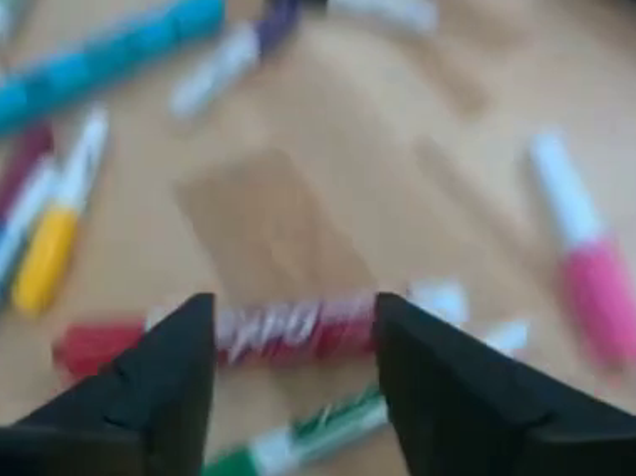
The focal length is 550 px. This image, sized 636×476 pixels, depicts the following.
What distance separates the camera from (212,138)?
21.6 cm

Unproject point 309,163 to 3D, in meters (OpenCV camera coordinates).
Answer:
(-0.004, -0.029, 0.212)

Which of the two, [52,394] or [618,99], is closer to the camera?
[52,394]

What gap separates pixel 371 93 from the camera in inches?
9.22

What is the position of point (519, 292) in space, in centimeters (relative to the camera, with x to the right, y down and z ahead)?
(6.5, 1.8, 18.7)

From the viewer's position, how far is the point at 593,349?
17.8 centimetres

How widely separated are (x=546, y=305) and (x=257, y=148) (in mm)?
116

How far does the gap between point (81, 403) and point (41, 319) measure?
12.6 cm

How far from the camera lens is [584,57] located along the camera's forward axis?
253 mm

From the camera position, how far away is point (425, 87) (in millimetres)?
238

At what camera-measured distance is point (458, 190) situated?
209 millimetres

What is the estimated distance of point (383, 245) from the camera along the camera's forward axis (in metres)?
0.19

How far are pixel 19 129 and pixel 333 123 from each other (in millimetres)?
130

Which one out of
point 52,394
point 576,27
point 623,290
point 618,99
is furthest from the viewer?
point 576,27

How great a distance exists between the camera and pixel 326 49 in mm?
248

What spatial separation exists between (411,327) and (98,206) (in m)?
0.14

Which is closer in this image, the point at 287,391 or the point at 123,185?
the point at 287,391

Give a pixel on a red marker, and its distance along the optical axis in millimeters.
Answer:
[262, 332], 157 millimeters
